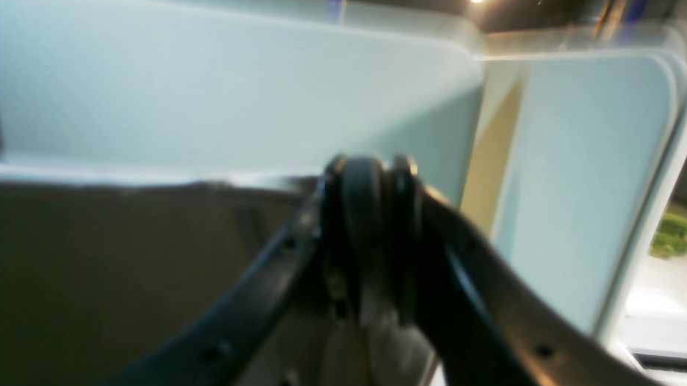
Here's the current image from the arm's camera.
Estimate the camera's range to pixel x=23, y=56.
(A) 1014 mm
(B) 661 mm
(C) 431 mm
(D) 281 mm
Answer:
B
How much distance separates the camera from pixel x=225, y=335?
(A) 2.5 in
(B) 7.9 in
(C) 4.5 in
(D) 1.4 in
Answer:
A
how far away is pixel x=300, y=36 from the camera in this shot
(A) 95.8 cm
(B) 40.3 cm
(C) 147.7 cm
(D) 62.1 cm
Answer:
D
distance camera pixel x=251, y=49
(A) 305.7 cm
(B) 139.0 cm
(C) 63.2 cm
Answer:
C
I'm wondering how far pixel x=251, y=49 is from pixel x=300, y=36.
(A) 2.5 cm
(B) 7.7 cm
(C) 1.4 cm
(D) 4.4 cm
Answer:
B
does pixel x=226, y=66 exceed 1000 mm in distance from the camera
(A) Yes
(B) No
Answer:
B
